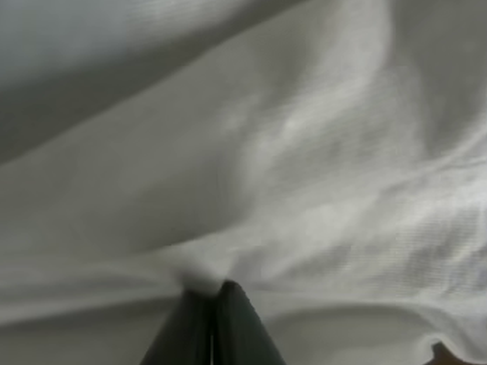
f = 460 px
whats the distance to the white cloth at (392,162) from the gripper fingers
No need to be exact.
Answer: It measures 5cm.
